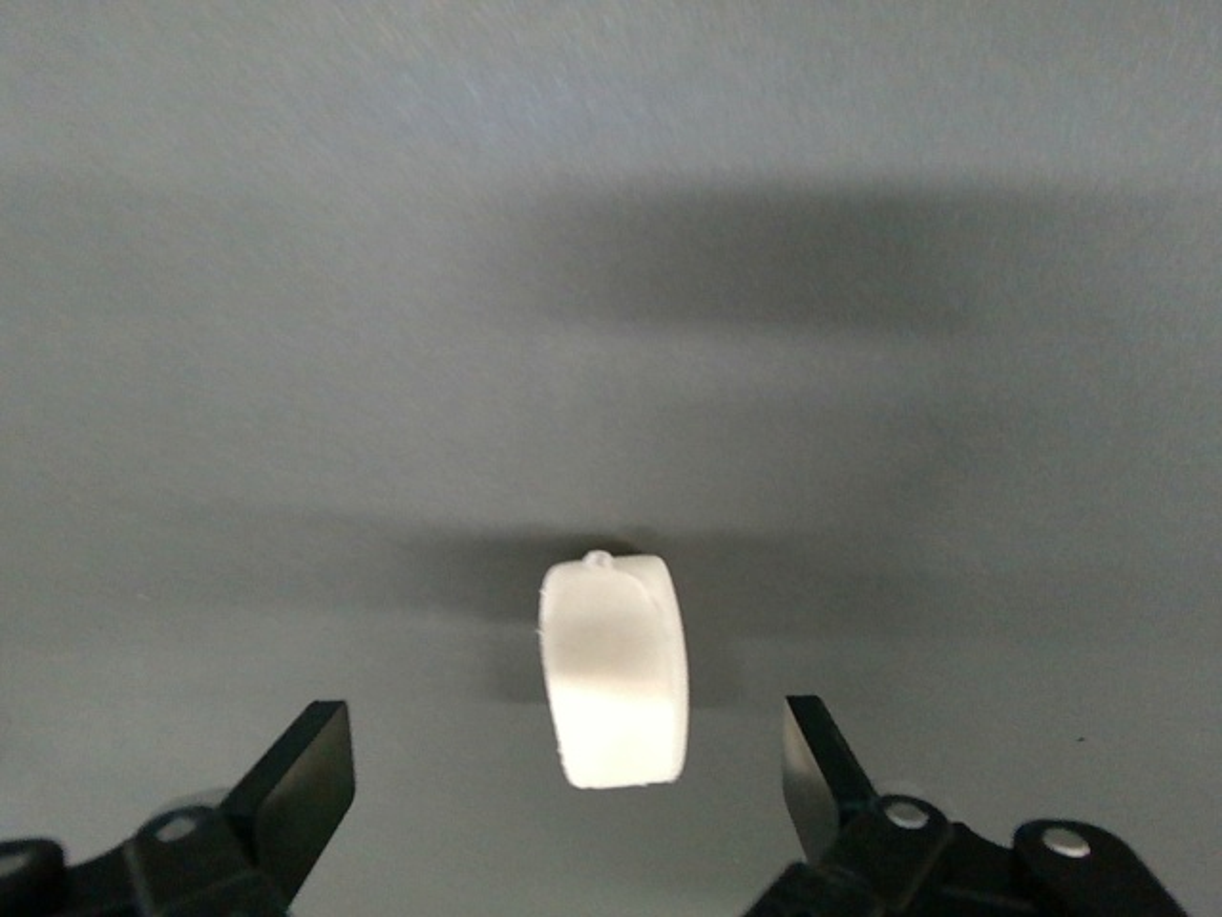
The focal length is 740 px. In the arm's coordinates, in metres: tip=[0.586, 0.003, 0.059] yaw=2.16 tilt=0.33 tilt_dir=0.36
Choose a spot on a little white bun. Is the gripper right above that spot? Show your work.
Little white bun: pixel (613, 673)
Where the gripper would land: (587, 649)
Gap right in the picture ≈ 0.006 m
Gap up in the picture ≈ -0.007 m
Picture right, in the arm's axes = (cos(yaw), sin(yaw)) = (cos(2.16), sin(2.16)) = (-0.556, 0.831)
Picture up, in the arm's axes = (-sin(yaw), cos(yaw)) = (-0.831, -0.556)
Move = gap right × picture right + gap up × picture up = 0.006 × (-0.556, 0.831) + (-0.007) × (-0.831, -0.556) = (0.002, 0.009) m
New position = tip + move = (0.586, 0.003) + (0.002, 0.009) = (0.588, 0.012) m
Length of the move = √(0.002² + 0.009²) = 0.009 m
Lined up (within 0.02 m)? 0.009 < 0.02, so yes
